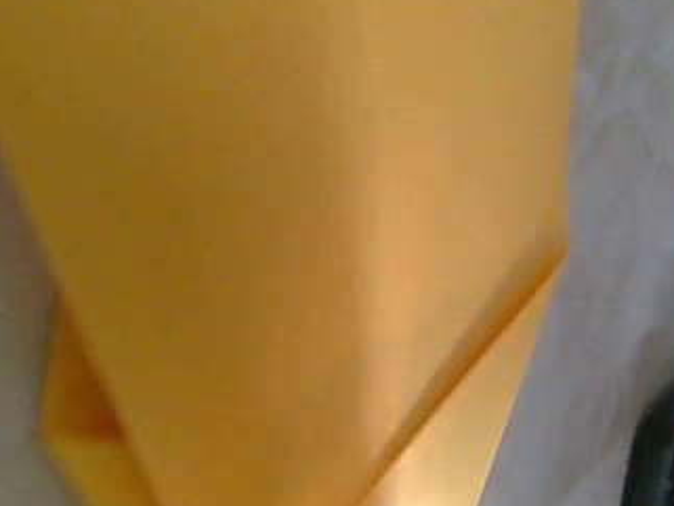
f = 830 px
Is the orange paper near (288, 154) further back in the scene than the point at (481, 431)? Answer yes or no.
No

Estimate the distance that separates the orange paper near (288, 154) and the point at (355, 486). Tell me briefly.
53 millimeters

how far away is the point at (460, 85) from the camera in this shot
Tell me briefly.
Close to 120 millimeters.

